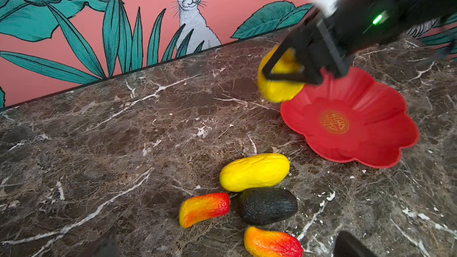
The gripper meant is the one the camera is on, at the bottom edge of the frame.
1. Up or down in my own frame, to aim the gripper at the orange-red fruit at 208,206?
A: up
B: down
B
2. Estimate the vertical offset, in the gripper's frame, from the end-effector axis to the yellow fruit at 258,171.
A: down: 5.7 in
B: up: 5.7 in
A
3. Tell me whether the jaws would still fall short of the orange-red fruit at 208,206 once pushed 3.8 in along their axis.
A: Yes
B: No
A
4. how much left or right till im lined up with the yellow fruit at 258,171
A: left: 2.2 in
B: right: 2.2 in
B
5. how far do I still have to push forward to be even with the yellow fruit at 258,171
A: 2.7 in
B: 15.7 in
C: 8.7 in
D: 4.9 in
C
